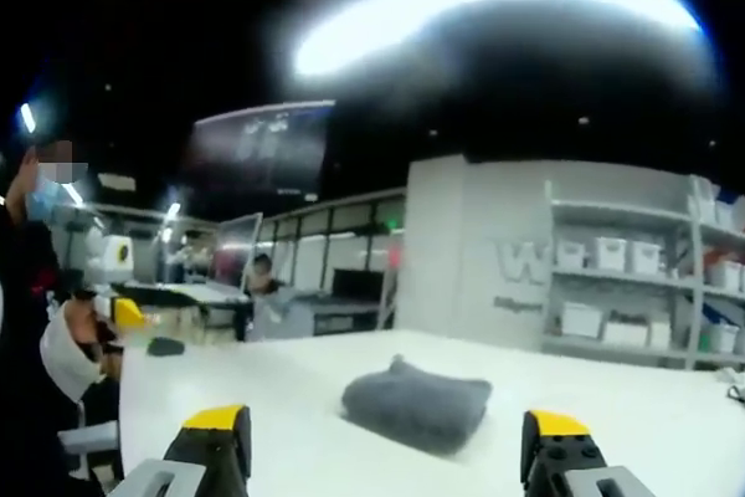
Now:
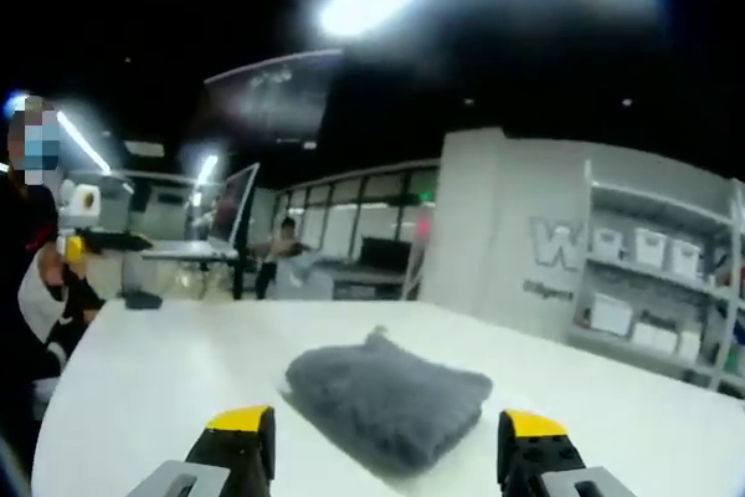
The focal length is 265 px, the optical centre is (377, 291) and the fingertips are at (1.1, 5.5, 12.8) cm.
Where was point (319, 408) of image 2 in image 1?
[380, 418]
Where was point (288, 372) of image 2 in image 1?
[344, 397]
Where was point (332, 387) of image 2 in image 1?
[385, 400]
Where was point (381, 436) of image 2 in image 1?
[432, 432]
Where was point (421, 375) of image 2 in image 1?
[442, 385]
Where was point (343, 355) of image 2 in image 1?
[381, 378]
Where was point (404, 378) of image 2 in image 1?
[431, 388]
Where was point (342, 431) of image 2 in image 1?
[406, 433]
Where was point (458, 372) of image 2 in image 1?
[466, 380]
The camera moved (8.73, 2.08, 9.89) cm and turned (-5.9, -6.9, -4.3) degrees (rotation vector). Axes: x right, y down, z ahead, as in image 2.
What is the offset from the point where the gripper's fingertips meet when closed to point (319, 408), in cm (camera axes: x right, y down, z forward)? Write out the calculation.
Match in image 1: (380, 418)
Lens distortion: small
Corrected for the turn = (380, 418) rotated by (5.9, 6.9, 4.3) degrees = (403, 388)
Disparity in x = 403 - 319 = 84 px
Pixels from centre = 403 - 377 = 26 px
Depth = (focal length · move right - pixels from centre · move ahead) / disparity = (265 · 8.73 - 26 · 9.89) / 84 = (2313.45 - 257.14) / 84 = 2056.31 / 84 = 24.5 cm
Right of the camera ≈ -5.8 cm
Down from the camera ≈ 11.7 cm
Offset = (right, down, depth) - fingertips = (-5.8, 11.7, 24.5) - (1.1, 5.5, 12.8) = (-6.9, 6.2, 11.7) cm
Between the fingers? no
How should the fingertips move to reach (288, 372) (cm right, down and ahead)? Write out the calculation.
Match in image 1: (344, 397)
Lens distortion: small
Corrected for the turn = (344, 397) rotated by (5.9, 6.9, 4.3) degrees = (370, 364)
Disparity in x = 370 - 288 = 82 px
Pixels from centre = 370 - 377 = -7 px
Depth = (focal length · move right - pixels from centre · move ahead) / disparity = (265 · 8.73 - (-7) · 9.89) / 82 = (2313.45 - (-69.23)) / 82 = 2382.68 / 82 = 29.1 cm
Right of the camera ≈ -10.5 cm
Down from the camera ≈ 9.5 cm
Offset = (right, down, depth) - fingertips = (-10.5, 9.5, 29.1) - (1.1, 5.5, 12.8) = (-11.6, 4.0, 16.3) cm
Between the fingers? no
